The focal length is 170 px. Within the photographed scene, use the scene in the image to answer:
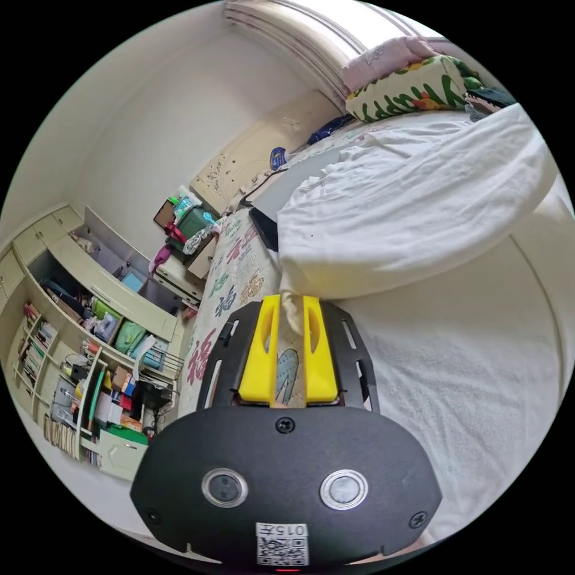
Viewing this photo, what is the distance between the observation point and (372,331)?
0.498 ft

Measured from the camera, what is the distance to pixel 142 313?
1.945 m

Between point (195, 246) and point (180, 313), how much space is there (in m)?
1.460

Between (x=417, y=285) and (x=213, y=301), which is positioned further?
(x=213, y=301)

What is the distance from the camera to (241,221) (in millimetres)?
1110

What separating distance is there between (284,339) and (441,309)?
0.200m

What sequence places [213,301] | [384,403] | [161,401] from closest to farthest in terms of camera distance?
[384,403] < [213,301] < [161,401]

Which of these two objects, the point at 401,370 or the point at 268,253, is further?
the point at 268,253

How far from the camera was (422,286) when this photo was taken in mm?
134

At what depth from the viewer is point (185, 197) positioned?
179.4cm

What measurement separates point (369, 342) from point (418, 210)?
0.537 feet

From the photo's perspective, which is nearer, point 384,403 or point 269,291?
point 384,403

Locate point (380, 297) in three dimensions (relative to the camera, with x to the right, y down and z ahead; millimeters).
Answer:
(95, 3, 163)

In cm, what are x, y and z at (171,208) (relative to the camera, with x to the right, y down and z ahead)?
(-171.7, -124.0, 187.9)

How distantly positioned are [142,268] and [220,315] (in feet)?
8.832

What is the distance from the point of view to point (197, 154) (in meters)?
1.647

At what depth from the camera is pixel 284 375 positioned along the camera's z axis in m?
0.207

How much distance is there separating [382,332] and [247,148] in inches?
104.43

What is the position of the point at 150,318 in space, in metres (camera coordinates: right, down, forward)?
(-2.148, 0.365, 2.025)

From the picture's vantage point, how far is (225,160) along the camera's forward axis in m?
1.768

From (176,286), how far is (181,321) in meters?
0.735

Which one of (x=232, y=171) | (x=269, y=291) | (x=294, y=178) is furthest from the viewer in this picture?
(x=232, y=171)

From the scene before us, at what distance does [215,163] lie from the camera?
1.762m
